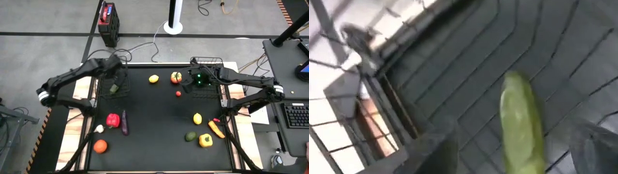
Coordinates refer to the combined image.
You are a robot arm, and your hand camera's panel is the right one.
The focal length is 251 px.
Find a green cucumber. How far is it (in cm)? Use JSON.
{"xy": [521, 130], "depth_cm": 25.0}
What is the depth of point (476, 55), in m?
0.304
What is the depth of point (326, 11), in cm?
138.5
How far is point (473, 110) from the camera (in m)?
0.299
